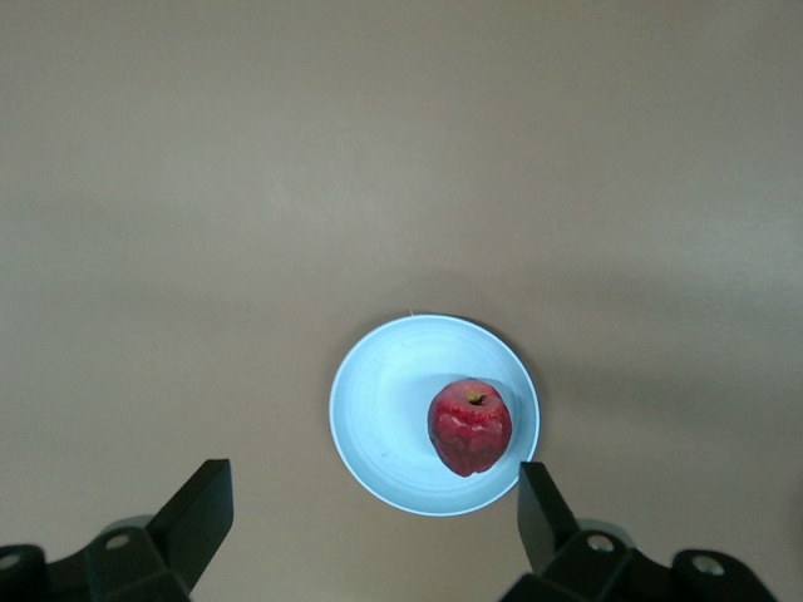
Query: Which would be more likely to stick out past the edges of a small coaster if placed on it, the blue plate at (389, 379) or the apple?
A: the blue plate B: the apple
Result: A
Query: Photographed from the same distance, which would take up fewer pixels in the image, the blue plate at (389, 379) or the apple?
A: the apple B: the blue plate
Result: A
